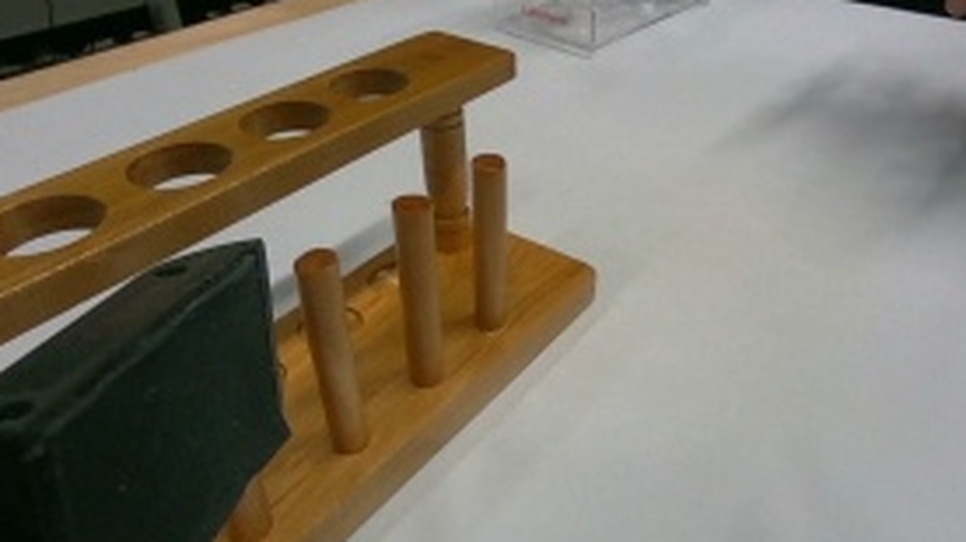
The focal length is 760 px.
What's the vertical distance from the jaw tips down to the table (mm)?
100
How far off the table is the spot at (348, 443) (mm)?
19
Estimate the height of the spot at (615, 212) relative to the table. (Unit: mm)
0
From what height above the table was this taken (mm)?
170
